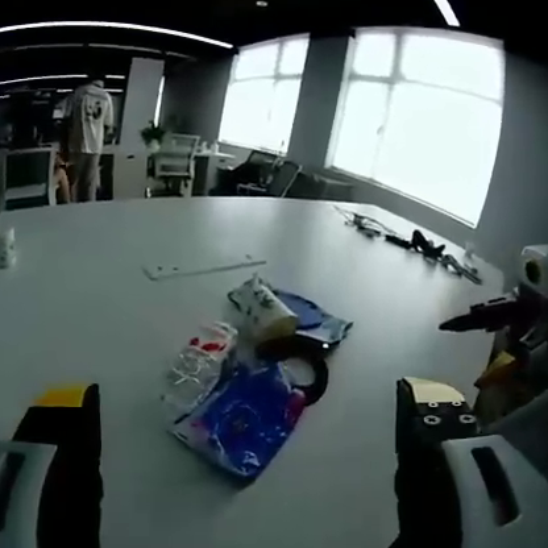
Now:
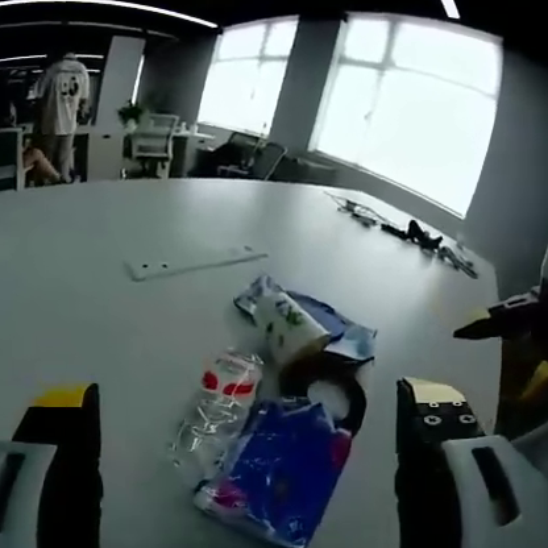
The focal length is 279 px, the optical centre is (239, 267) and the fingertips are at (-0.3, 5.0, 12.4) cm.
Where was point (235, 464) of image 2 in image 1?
[207, 408]
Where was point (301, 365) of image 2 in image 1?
[275, 343]
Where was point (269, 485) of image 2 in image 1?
[229, 421]
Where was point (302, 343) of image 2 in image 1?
[270, 321]
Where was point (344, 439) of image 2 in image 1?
[298, 398]
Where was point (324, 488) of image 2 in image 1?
[279, 433]
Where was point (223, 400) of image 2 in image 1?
[203, 356]
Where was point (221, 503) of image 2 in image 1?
[192, 433]
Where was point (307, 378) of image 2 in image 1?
[281, 354]
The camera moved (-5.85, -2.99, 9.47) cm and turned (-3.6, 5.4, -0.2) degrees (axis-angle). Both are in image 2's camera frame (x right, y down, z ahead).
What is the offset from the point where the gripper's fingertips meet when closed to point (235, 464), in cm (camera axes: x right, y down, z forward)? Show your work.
Match in image 1: (207, 408)
Lens distortion: too large to triangulate
Depth by eye ≈ 19.2 cm
Right of the camera ≈ -0.4 cm
Down from the camera ≈ 16.5 cm
From the fingertips = (right, down, depth) - fingertips = (-0.4, 16.5, 19.2) - (-0.3, 5.0, 12.4) = (-0.1, 11.5, 6.8) cm
Between the fingers? no
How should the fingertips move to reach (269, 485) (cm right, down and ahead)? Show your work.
Match in image 1: (229, 421)
Lens distortion: too large to triangulate
Depth by eye ≈ 16.7 cm
Right of the camera ≈ 2.3 cm
Down from the camera ≈ 16.9 cm
From the fingertips = (right, down, depth) - fingertips = (2.3, 16.9, 16.7) - (-0.3, 5.0, 12.4) = (2.6, 11.9, 4.3) cm
Between the fingers? no
